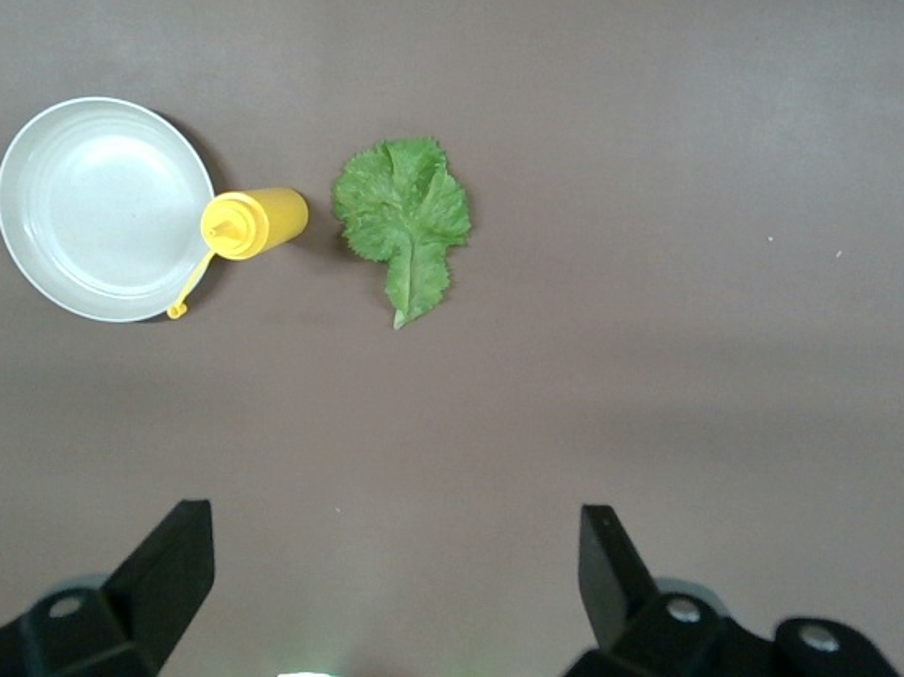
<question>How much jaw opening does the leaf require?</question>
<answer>107 mm</answer>
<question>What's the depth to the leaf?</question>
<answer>553 mm</answer>
